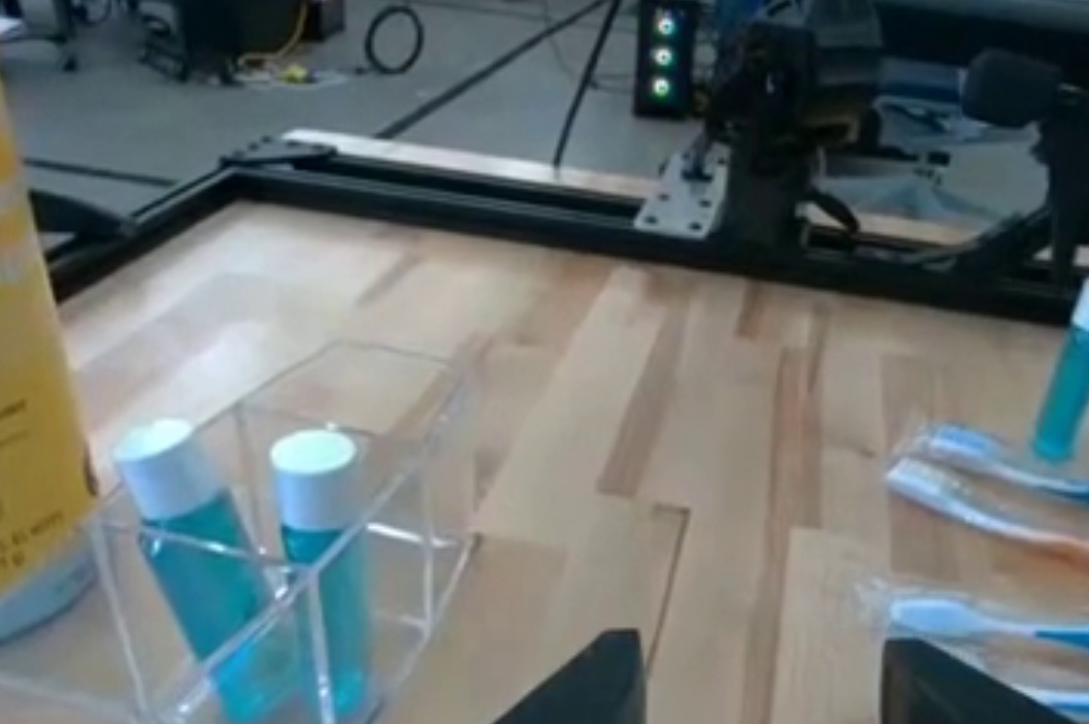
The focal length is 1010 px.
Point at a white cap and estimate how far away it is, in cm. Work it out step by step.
Position in the image: (310, 456)
Edges: (315, 431), (315, 530)
Apparent size = 530 - 431 = 99 px
Real size ~ 2.9 cm
Distance = focal length * real size / apparent size = 1010 * 2.9 / 99 = 29.6 cm
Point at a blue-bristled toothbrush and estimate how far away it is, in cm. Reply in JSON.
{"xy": [929, 614], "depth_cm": 39.4}
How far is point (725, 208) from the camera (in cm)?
66.3
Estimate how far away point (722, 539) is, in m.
0.434
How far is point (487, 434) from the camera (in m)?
0.486
